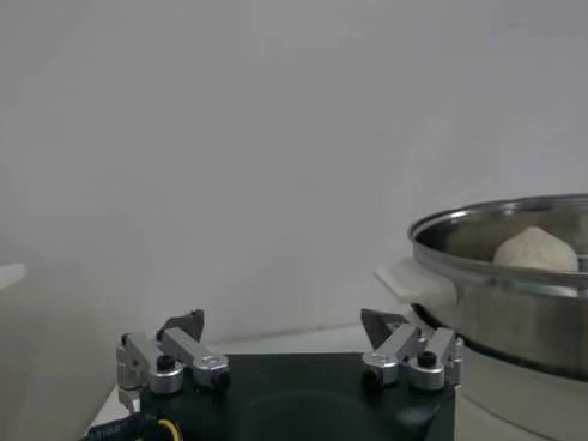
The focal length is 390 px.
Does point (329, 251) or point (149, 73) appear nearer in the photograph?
point (149, 73)

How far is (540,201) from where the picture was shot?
19.58 inches

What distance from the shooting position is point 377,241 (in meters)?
0.692

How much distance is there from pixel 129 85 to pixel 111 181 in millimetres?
157

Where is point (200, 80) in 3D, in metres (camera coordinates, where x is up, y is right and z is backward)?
(0.221, -0.149, -0.616)

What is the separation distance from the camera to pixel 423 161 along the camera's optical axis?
0.672 meters

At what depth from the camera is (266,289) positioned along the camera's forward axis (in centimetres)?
69.0

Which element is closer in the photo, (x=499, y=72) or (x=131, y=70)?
(x=131, y=70)

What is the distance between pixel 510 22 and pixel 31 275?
89.1 centimetres

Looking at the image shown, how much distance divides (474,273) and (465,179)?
1.383 ft

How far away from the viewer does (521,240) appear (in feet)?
1.444

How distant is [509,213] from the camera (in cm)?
49.8

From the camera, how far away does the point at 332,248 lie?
27.07 inches

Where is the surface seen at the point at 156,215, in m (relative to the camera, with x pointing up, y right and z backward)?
(0.009, -0.234, -0.649)

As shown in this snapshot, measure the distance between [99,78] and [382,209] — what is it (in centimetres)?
50.7

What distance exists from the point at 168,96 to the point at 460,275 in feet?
1.661

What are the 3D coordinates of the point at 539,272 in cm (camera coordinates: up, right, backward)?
(-3.4, 16.1, -27.0)

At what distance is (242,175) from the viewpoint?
0.650m

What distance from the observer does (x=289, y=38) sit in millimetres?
617

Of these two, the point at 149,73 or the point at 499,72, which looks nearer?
the point at 149,73

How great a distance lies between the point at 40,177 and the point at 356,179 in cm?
52.6
